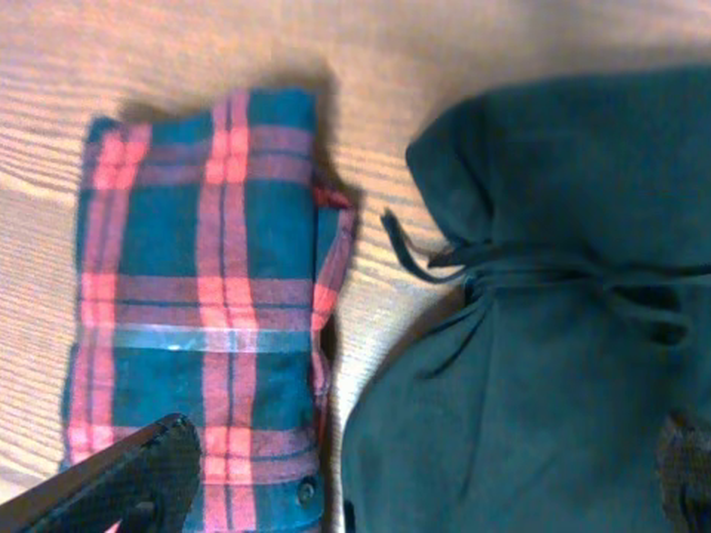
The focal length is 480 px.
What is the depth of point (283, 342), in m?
0.256
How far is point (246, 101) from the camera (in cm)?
25.6
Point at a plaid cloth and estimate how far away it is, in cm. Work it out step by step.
Pixel: (217, 224)
Endpoints: (78, 296), (328, 316)
Apparent size = sqrt((328 - 78)**2 + (316 - 296)**2) = 251 px
Real size ~ 13.8 cm
Distance from the camera = focal length * real size / apparent size = 480 * 13.8 / 251 = 26.4 cm
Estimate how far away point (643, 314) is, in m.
0.232
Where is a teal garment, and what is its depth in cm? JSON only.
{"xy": [609, 184], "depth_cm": 24.1}
